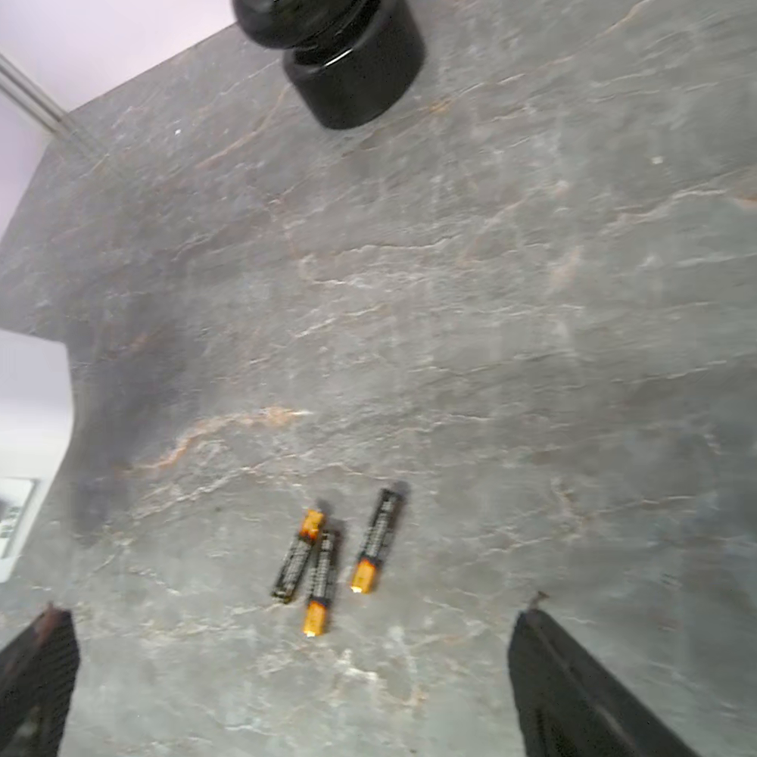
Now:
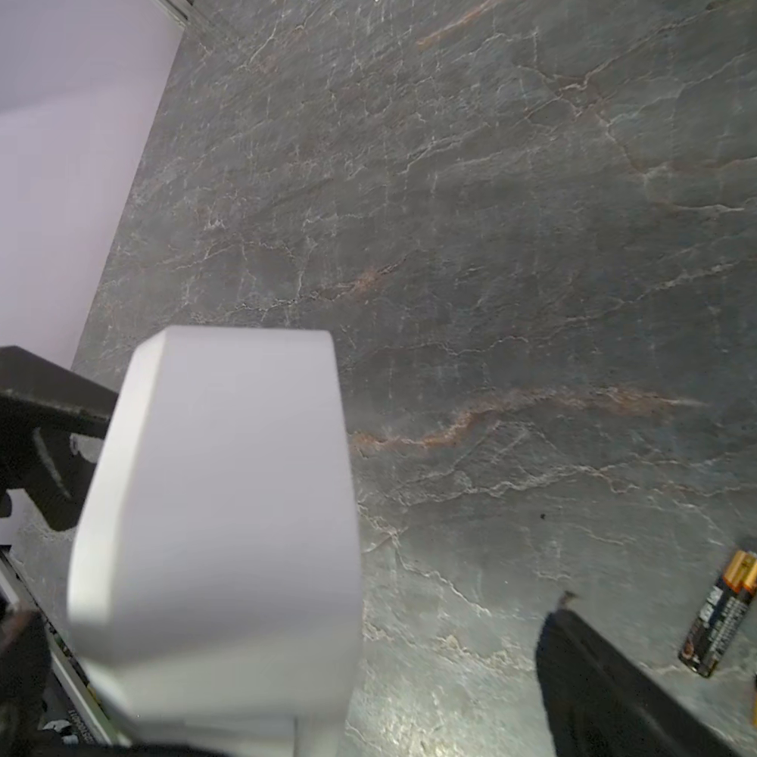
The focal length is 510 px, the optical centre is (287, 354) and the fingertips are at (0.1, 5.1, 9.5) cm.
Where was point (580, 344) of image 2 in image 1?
[256, 379]
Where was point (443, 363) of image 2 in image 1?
[177, 402]
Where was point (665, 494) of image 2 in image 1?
[286, 479]
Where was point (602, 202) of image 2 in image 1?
[279, 279]
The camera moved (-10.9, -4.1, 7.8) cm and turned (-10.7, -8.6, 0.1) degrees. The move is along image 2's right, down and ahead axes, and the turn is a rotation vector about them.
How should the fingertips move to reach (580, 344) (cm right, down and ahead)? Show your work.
In image 1: (256, 379)
Lens distortion: small
Corrected for the turn = (256, 379) rotated by (10.7, 8.6, -0.1) degrees = (333, 283)
Shift in x = 333 − 580 = -247 px
Pixels from centre = 333 − 287 = 46 px
Depth = (focal length × move right − pixels from centre × move ahead) ÷ shift = (510 × (-10.9) − 46 × 7.8) ÷ (-247) = (-5559 − 358.8) ÷ (-247) = -5917.8 ÷ (-247) = 24.0 cm
Right of the camera = (x − centre x) × depth ÷ focal length = (580 − 287) × 24.0 ÷ 510 = 13.8 cm
Down from the camera = (y − centre y) × depth ÷ focal length = (344 − 354) × 24.0 ÷ 510 = -0.5 cm
Offset = (right, down, depth) − fingertips = (13.8, -0.5, 24.0) − (0.1, 5.1, 9.5) = (13.7, -5.6, 14.5) cm
Between the fingers? no
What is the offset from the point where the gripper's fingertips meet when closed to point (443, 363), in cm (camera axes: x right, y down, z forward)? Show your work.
In image 1: (177, 402)
Lens distortion: small
Corrected for the turn = (177, 402) rotated by (10.7, 8.6, -0.1) degrees = (255, 306)
Shift in x = 255 − 443 = -188 px
Pixels from centre = 255 − 287 = -32 px
Depth = (focal length × move right − pixels from centre × move ahead) ÷ shift = (510 × (-10.9) − (-32) × 7.8) ÷ (-188) = (-5559 − (-249.6)) ÷ (-188) = -5309.4 ÷ (-188) = 28.2 cm
Right of the camera = (x − centre x) × depth ÷ focal length = (443 − 287) × 28.2 ÷ 510 = 8.6 cm
Down from the camera = (y − centre y) × depth ÷ focal length = (363 − 354) × 28.2 ÷ 510 = 0.5 cm
Offset = (right, down, depth) − fingertips = (8.6, 0.5, 28.2) − (0.1, 5.1, 9.5) = (8.5, -4.6, 18.7) cm
Between the fingers? no
